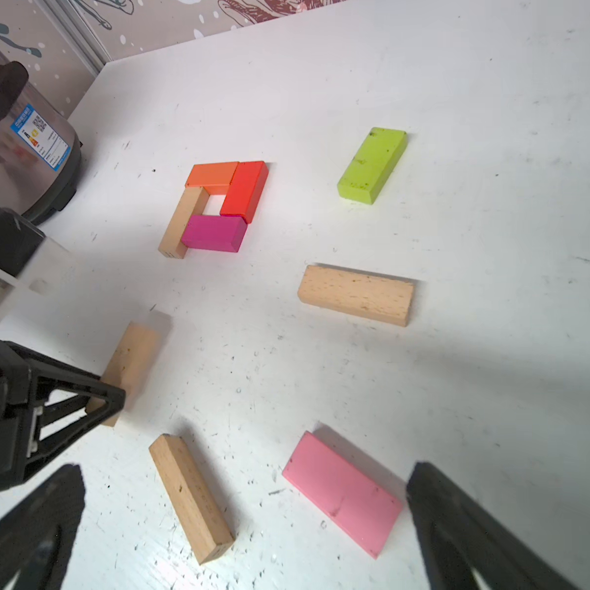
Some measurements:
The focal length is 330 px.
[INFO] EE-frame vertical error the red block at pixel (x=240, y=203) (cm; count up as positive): 1.7
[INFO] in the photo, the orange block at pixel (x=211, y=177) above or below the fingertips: above
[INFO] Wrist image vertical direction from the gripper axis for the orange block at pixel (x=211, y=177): up
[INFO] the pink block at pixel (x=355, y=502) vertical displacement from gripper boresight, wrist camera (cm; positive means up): -8.6
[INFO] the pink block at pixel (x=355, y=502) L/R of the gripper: right
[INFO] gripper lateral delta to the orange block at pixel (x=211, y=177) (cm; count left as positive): 4.0
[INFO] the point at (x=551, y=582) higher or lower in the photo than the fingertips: lower
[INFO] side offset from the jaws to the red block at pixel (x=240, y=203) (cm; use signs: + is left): 0.8
